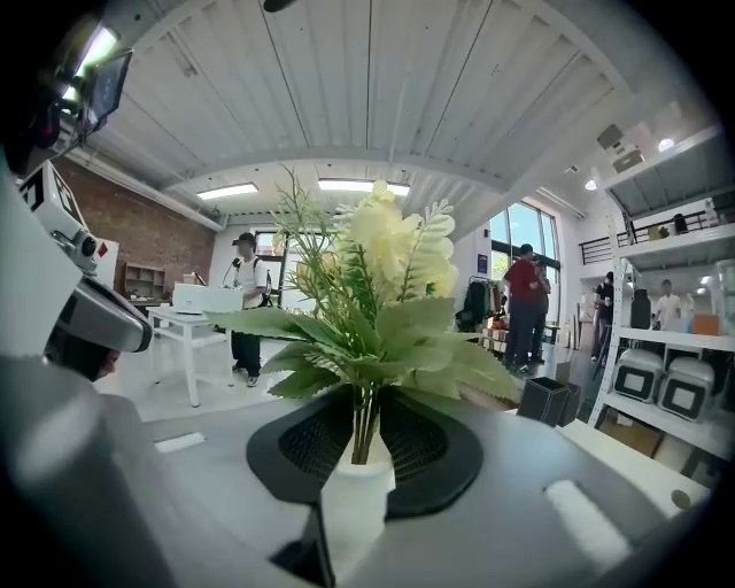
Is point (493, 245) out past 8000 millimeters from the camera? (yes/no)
No

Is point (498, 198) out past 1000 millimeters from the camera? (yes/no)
Yes

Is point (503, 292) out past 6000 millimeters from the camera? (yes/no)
No

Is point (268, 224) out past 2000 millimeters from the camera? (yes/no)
Yes

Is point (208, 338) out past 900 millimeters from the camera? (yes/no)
Yes

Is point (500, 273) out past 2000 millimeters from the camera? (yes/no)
Yes

